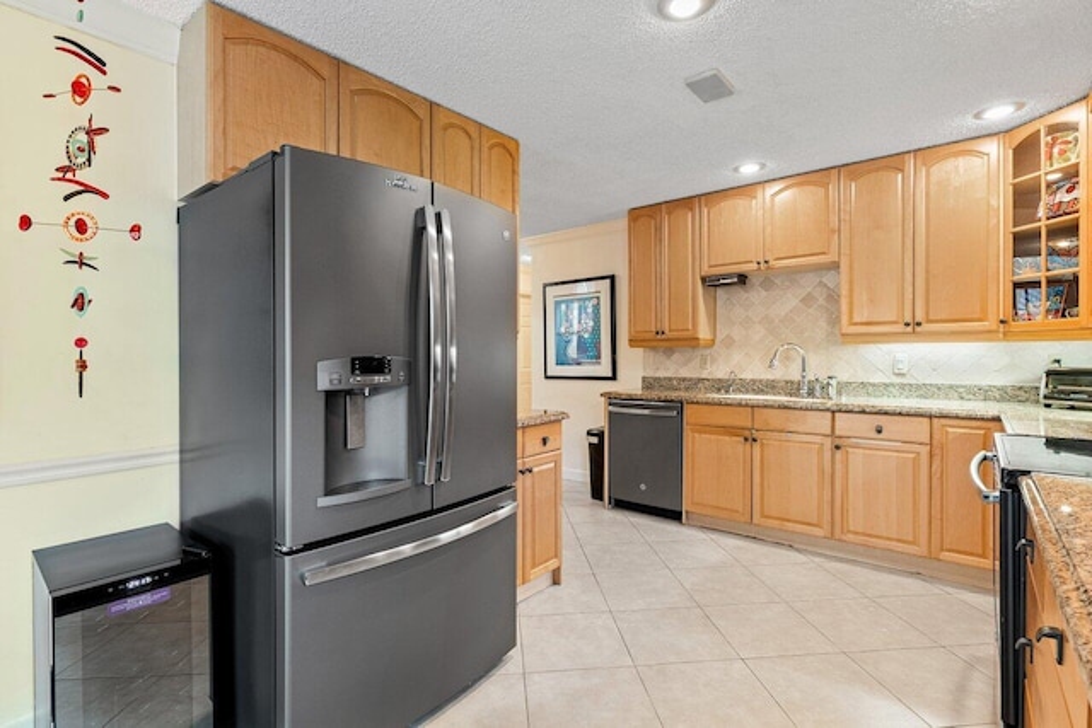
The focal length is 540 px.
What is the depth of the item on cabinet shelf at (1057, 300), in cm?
265.2
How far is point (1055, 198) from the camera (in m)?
2.59
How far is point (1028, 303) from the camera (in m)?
2.79
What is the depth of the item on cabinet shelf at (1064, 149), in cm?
257.6
